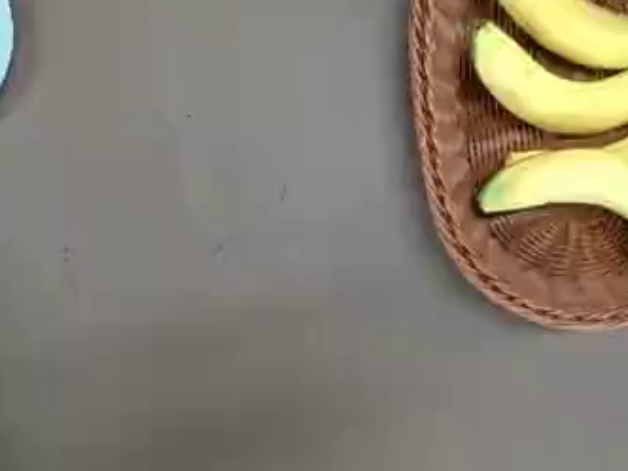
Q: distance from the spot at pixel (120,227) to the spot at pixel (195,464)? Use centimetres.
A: 21.0 cm
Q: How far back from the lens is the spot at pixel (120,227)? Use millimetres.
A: 607 mm
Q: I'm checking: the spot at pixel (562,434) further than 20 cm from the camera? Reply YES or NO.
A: YES
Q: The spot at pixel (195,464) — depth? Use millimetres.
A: 619 mm
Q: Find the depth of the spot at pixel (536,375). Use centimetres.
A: 59.5 cm
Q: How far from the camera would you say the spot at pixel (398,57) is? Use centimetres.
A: 58.4 cm
